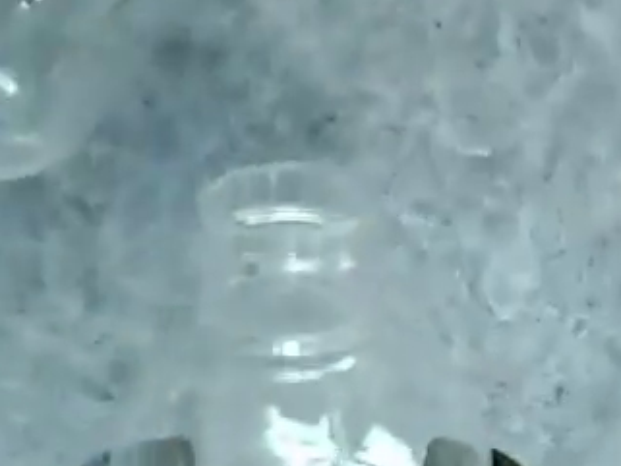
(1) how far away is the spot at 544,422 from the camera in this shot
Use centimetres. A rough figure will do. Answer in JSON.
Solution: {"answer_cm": 16}
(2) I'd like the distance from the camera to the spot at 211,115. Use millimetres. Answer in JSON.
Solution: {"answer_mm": 145}
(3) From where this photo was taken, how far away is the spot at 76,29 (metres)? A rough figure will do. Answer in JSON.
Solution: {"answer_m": 0.14}
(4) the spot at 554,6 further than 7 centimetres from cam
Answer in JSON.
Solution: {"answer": true}
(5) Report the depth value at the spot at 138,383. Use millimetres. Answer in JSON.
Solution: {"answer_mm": 152}
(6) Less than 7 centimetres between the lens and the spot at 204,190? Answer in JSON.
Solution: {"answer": false}
